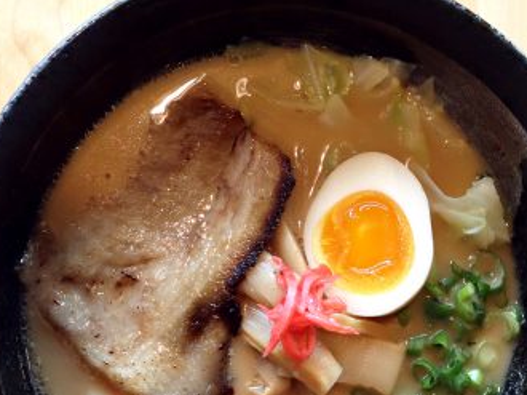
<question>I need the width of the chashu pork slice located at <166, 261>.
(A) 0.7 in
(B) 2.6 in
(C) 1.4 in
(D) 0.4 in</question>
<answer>(B)</answer>
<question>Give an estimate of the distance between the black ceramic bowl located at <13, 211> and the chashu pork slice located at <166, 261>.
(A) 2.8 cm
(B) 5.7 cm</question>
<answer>(B)</answer>
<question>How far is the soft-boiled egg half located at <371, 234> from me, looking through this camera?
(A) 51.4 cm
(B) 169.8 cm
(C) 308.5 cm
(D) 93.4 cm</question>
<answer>(A)</answer>
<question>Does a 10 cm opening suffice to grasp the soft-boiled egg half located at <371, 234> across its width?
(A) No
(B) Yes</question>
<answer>(B)</answer>
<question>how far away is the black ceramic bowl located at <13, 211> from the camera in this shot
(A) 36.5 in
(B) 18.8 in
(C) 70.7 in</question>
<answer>(B)</answer>
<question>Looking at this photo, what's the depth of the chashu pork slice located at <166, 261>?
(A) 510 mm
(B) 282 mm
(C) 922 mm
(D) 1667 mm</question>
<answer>(A)</answer>
